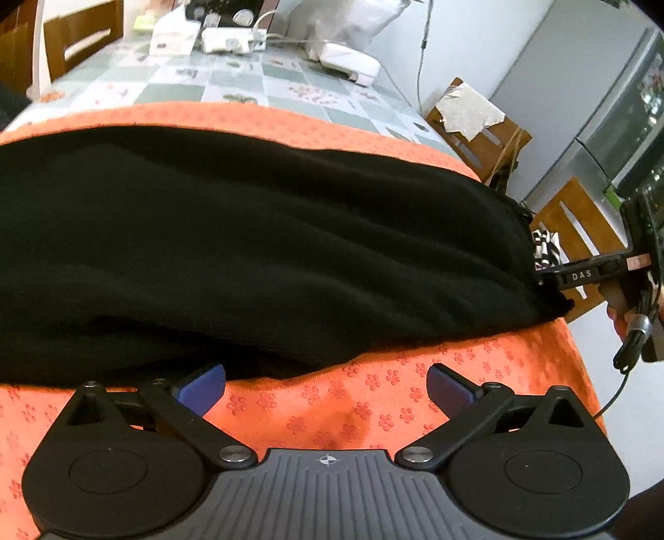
Operator: How far into the scene is the spot at pixel (424,267), counting from the camera (cm)? Round it. Format: JSON
Robot: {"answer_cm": 25}
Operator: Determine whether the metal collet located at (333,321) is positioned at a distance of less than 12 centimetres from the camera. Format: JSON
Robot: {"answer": null}
Operator: Is the camera more than 7 centimetres away from the spot at pixel (521,505)? Format: JSON
Robot: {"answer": false}
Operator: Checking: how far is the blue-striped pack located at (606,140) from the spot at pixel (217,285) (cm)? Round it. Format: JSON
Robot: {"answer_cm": null}
Operator: Can you see a black garment? Format: JSON
Robot: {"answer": true}
